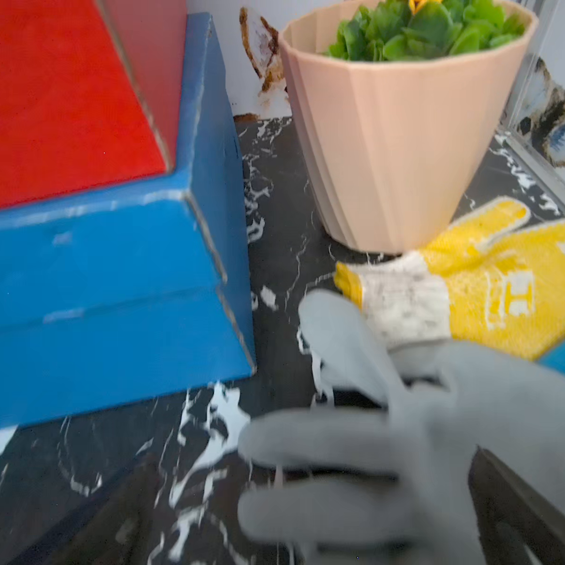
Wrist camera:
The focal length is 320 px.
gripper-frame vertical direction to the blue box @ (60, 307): Up
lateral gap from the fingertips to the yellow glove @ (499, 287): Right 107 millimetres
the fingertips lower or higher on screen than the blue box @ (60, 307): Lower
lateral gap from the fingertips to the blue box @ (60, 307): Left 95 millimetres
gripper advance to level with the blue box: 38 millimetres
